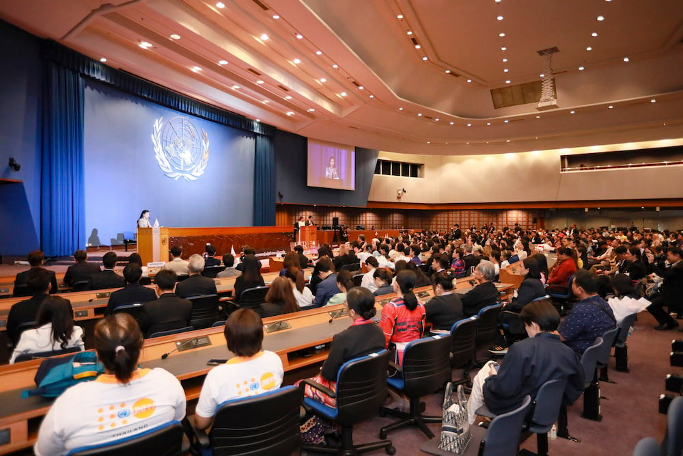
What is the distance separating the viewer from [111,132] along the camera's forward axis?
10.5m

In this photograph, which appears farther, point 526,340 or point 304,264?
point 304,264

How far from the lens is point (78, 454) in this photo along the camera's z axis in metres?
1.32

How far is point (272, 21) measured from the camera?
9.01 metres

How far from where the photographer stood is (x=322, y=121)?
1639 centimetres

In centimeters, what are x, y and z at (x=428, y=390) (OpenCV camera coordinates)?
(67, 125, 299)

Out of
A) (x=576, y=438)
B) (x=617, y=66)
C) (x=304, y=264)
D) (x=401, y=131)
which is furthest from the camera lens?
(x=401, y=131)

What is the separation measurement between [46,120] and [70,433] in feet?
32.4

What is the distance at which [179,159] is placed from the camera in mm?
12711

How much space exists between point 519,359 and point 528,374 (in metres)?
0.10

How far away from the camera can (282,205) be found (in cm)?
1912

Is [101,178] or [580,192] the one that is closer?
[101,178]

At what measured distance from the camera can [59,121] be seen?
8.98m

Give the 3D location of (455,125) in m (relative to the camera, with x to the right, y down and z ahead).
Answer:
(5.62, -5.06, 19.25)

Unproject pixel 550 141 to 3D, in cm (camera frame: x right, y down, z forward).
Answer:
(1114, -463, 2080)

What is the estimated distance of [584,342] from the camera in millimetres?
3328

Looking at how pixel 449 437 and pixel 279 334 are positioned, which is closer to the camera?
pixel 449 437

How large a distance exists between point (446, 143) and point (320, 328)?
2048 centimetres

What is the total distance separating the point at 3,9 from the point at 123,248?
6095 mm

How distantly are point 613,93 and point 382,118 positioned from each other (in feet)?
30.3

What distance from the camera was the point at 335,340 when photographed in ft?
8.36

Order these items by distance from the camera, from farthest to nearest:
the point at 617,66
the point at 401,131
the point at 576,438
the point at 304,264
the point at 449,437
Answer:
the point at 401,131
the point at 617,66
the point at 304,264
the point at 576,438
the point at 449,437

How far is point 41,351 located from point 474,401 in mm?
2973
